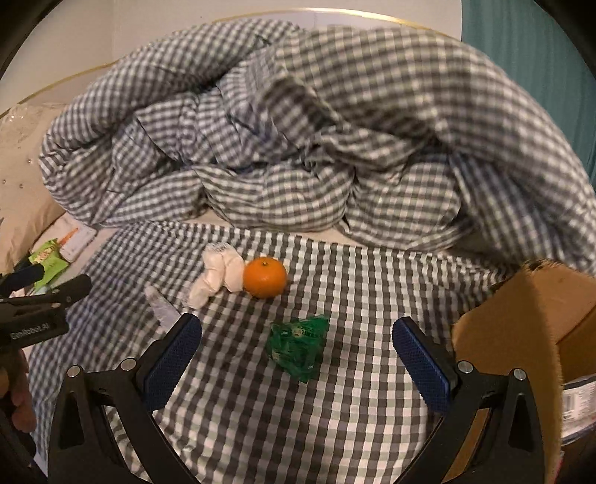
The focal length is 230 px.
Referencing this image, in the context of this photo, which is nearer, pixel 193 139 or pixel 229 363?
pixel 229 363

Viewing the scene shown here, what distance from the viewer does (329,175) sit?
319 millimetres

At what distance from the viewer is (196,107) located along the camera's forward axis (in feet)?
1.073

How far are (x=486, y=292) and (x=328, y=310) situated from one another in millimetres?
250

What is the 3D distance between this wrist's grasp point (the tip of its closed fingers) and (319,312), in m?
0.150

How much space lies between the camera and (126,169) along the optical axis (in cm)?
33.6

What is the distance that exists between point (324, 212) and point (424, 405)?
11.52 inches

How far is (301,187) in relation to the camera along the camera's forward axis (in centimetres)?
34.1

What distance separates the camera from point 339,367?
22.1cm

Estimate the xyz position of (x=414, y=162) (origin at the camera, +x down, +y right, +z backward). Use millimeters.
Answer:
(-128, 170, -288)

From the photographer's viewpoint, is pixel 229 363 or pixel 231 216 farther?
pixel 231 216

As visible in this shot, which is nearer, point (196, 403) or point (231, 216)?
point (196, 403)

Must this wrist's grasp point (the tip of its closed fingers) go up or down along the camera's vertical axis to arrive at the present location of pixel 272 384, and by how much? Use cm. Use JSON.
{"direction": "down", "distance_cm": 10.1}

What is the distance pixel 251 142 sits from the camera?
314mm

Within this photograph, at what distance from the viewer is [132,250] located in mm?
345

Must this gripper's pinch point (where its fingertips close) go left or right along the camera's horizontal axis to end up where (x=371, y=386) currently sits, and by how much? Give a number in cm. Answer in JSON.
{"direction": "right", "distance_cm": 7.6}

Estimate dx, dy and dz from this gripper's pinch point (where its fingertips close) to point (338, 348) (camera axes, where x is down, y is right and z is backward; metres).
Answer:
(0.073, 0.043, -0.108)

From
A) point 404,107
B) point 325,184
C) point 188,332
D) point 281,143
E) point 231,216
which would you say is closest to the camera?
point 188,332

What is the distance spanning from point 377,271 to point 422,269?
7.1 cm

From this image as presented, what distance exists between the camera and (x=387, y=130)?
0.251 metres

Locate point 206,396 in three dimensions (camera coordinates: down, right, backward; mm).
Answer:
(152, -95, -190)

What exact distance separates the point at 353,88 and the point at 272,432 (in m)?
0.376

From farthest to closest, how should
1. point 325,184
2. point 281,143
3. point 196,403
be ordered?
point 325,184 → point 281,143 → point 196,403

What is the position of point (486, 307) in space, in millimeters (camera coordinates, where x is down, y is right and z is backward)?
(53, 175, -156)

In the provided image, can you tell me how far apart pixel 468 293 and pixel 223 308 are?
1.134 feet

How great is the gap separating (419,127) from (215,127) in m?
0.301

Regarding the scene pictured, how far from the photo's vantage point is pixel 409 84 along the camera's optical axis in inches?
7.16
